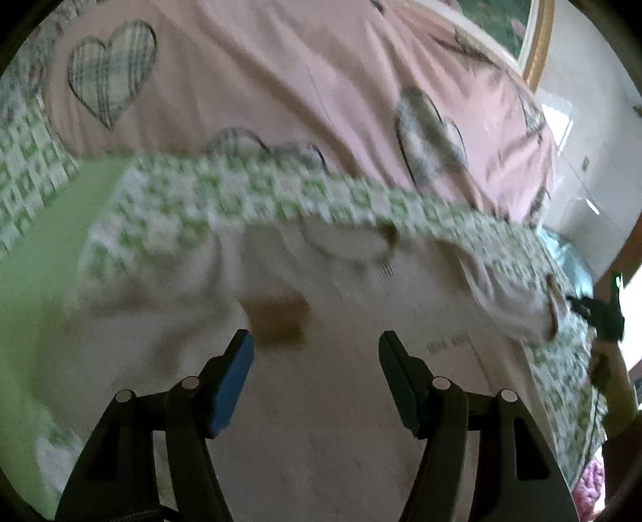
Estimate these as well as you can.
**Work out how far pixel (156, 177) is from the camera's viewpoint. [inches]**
12

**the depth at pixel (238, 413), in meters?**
0.17

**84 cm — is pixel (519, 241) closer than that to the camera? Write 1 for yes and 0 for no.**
1

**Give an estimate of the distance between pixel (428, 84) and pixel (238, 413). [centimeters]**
53

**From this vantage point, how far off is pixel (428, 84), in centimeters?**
31

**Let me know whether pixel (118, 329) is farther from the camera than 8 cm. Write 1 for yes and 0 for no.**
1

